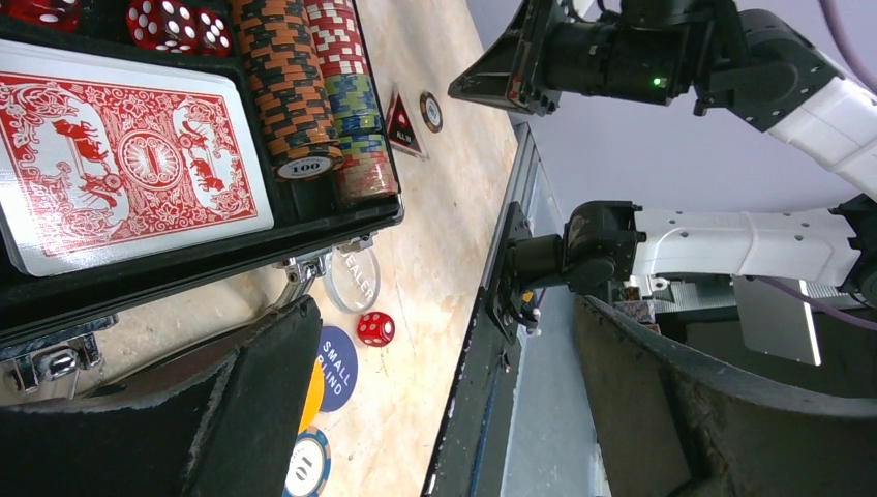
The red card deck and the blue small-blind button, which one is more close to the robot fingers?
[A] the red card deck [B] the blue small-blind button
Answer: A
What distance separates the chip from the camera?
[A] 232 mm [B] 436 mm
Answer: A
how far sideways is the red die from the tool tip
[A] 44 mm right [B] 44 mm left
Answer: B
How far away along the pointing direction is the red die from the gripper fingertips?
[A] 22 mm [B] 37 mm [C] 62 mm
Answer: C
